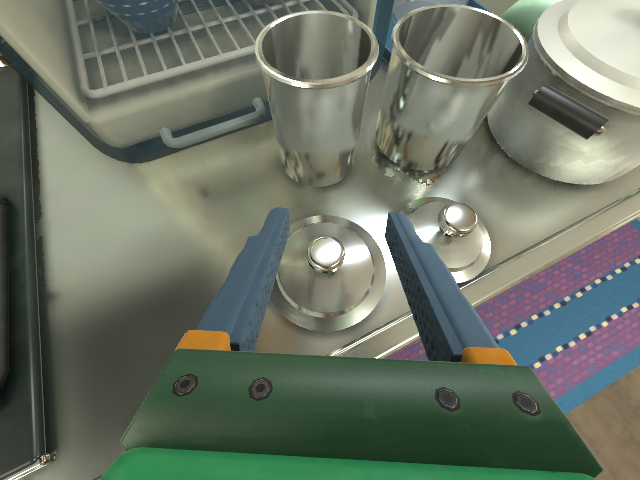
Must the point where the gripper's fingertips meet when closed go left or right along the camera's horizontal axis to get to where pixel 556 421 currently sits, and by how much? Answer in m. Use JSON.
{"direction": "right", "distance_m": 0.033}

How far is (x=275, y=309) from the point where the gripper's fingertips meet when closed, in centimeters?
12.5

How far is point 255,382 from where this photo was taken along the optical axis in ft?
0.181

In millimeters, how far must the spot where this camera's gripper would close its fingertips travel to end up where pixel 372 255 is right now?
105

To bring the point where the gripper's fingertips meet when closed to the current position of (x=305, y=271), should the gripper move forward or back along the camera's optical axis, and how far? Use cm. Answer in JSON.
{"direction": "forward", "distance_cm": 7.6}

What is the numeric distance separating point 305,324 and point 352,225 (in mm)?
107

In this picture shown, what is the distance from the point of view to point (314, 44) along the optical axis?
24.8cm

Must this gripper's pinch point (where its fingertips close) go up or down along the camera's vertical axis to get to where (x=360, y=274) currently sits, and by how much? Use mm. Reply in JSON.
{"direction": "down", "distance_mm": 42}

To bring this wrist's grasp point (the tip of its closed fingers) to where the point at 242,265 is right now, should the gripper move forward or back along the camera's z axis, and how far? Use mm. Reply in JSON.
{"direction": "back", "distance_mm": 59}

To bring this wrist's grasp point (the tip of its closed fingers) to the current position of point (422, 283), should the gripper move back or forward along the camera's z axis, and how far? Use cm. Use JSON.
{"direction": "back", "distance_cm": 6.5}

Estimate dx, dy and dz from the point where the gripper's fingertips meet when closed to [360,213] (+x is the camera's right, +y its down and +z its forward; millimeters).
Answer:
(33, -18, 128)

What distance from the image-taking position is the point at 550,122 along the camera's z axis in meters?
0.269

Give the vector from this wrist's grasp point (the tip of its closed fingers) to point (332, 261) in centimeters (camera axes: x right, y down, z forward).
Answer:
(-0.1, 2.8, 5.0)

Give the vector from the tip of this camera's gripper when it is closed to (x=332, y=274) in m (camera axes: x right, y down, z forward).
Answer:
(0.000, 0.041, 0.073)

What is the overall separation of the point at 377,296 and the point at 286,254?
3.62 inches

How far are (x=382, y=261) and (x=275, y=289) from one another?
104 millimetres

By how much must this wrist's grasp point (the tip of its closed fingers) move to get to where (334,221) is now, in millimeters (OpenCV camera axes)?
(4, -8, 111)

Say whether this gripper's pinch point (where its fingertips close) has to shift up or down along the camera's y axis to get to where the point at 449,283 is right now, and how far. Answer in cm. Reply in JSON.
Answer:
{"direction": "down", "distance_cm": 2.7}

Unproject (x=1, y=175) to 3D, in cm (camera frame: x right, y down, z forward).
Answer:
(-35.6, -7.2, 30.4)

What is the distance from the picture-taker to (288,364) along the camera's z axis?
0.194ft
